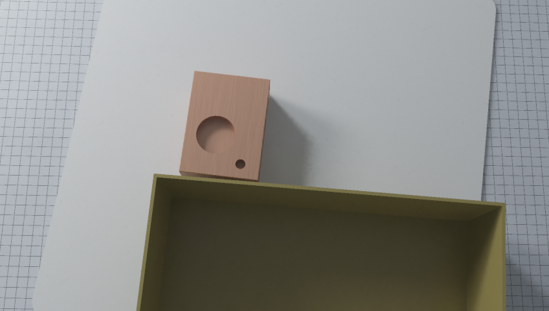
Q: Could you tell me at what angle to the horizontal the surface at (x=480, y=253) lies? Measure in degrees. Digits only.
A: 90
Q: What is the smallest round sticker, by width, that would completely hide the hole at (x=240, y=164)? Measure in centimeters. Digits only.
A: 1.0
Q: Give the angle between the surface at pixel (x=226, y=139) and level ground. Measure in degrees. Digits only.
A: 0
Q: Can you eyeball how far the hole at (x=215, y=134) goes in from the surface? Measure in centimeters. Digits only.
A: 1.0
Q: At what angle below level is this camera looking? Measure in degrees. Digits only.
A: 76
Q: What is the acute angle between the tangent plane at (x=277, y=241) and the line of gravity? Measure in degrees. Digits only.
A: 90
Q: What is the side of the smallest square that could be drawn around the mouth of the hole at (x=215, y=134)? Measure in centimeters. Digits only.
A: 3.8
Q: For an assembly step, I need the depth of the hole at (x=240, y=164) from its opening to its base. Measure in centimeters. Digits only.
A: 1.2
